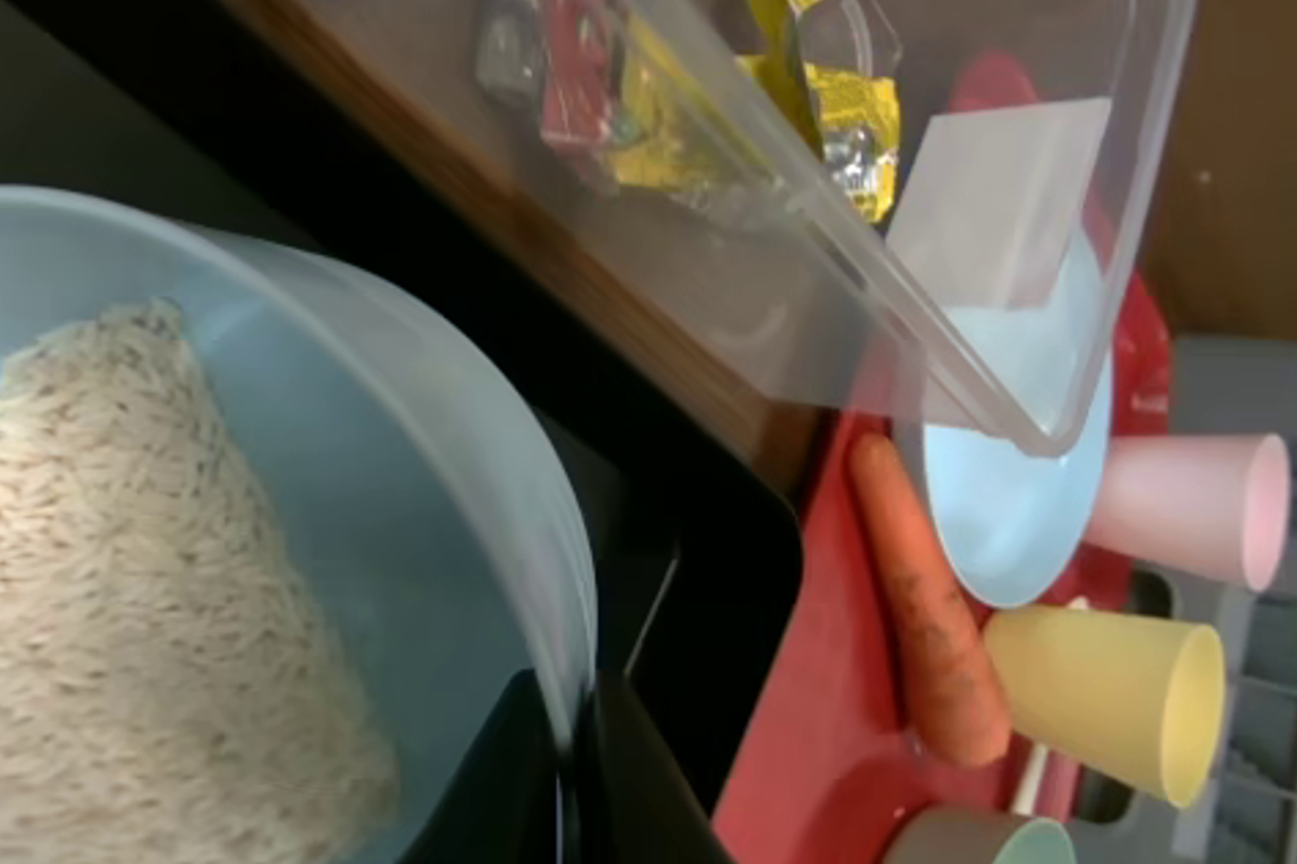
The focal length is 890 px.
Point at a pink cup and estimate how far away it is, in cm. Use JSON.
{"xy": [1194, 489], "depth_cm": 41.6}
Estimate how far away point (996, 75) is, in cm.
31.5
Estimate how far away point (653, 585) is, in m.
0.279
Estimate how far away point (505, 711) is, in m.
0.081
